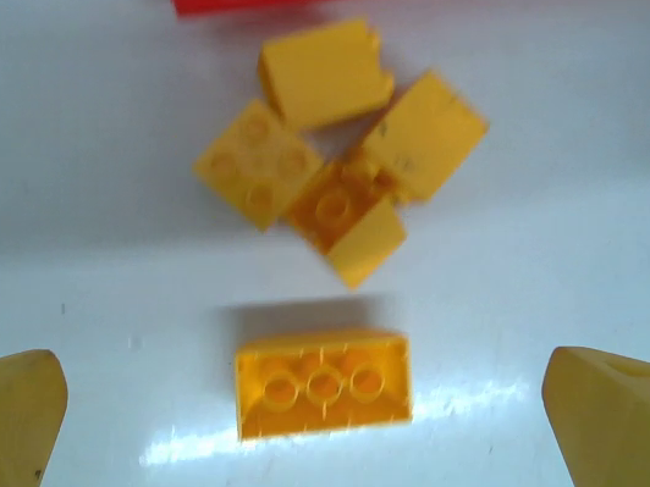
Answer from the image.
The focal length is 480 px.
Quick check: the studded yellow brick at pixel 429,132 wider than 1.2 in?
Yes.
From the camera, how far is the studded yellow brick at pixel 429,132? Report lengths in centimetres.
I'd say 17.2 cm.
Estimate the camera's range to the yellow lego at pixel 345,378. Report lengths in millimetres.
Its depth is about 178 mm.
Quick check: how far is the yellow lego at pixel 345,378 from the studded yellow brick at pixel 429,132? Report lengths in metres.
The distance is about 0.096 m.
